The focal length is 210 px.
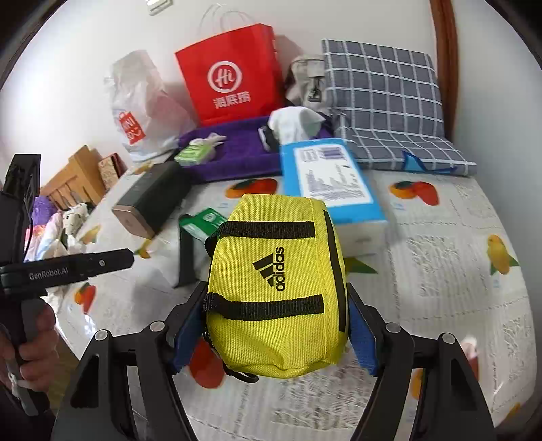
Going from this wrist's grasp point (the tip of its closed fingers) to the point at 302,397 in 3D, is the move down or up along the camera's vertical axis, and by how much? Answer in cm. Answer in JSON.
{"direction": "down", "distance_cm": 9.7}

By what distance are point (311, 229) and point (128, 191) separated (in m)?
0.314

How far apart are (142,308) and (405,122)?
55.1cm

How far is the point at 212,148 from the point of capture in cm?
38.9

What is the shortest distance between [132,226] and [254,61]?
0.420 metres

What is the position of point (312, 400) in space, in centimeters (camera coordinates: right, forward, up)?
(2.9, 12.5, -13.5)

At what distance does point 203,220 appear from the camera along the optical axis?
0.280m

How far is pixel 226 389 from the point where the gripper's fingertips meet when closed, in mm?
110

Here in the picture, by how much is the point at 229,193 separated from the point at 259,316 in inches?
9.89

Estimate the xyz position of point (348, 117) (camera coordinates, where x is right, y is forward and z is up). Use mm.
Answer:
(144, 352, 224)

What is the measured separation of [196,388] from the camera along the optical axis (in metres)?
0.140

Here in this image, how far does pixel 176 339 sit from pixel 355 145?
33.4 cm

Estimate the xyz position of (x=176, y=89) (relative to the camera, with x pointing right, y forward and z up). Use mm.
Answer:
(-321, 506, 459)

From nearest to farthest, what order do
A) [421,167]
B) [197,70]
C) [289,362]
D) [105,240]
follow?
1. [289,362]
2. [421,167]
3. [105,240]
4. [197,70]

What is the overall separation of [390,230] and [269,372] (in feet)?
0.671

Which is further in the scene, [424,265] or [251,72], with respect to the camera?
[251,72]

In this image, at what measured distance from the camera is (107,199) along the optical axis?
0.429 metres

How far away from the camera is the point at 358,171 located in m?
0.206

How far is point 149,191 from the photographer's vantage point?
264 millimetres

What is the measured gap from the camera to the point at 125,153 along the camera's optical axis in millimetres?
712

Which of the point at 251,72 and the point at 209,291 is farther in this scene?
the point at 251,72

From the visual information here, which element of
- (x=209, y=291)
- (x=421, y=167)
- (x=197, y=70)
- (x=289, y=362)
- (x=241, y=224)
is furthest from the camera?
(x=197, y=70)

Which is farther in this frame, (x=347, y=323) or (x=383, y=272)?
(x=383, y=272)

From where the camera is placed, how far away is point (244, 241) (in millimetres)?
118

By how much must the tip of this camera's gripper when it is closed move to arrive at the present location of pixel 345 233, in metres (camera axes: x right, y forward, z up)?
(0.060, 0.047, 0.034)

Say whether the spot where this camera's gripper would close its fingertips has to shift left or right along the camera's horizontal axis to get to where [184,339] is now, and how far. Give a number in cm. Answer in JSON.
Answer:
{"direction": "left", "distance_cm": 3.8}

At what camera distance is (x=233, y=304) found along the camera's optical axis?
98 mm
